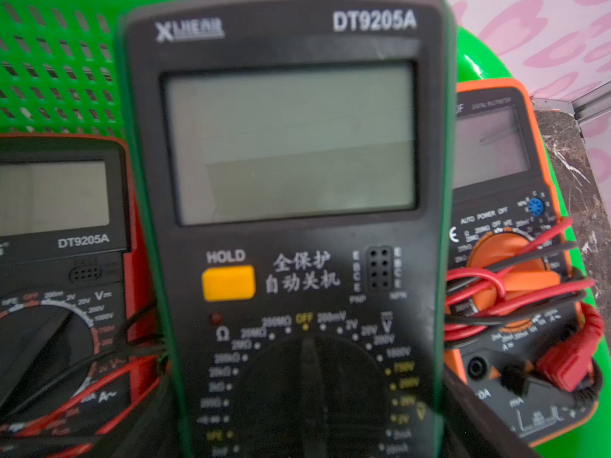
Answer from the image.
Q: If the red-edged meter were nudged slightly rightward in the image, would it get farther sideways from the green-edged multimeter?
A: no
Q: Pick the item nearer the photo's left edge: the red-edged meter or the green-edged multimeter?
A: the red-edged meter
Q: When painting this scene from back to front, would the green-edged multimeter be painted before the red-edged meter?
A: no
